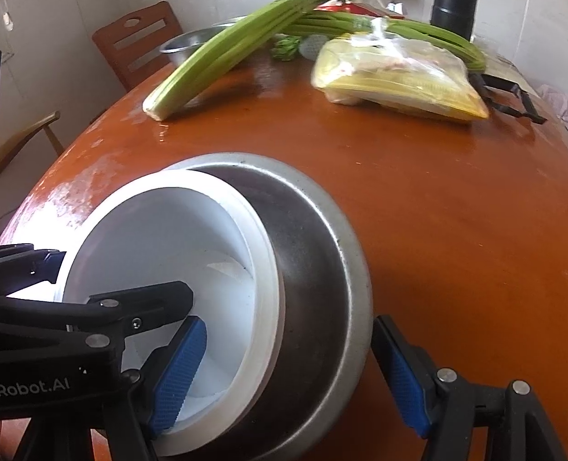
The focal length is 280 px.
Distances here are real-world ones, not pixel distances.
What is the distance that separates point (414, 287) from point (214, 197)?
13.8 cm

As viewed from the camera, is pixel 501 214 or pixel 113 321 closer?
pixel 113 321

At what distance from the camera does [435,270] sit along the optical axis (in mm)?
172

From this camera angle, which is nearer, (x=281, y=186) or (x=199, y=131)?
(x=281, y=186)

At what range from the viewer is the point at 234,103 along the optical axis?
326 millimetres

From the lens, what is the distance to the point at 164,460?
6.7 centimetres

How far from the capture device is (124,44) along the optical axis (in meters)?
0.753

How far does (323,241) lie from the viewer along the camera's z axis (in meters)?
0.103

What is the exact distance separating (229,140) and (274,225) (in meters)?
0.189

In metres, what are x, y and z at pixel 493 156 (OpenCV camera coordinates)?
(0.238, -0.089, 0.244)

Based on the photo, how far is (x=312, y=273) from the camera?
10.4 cm

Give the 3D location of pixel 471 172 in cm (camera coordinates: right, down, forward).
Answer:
(18.6, -6.0, 22.8)

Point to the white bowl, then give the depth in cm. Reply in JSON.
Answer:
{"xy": [184, 256], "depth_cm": 13.5}

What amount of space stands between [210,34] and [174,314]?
52.7cm

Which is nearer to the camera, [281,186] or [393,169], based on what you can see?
[281,186]

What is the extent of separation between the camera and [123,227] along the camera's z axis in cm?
11.6

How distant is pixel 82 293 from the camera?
10.5 cm

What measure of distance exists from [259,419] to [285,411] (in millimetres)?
10
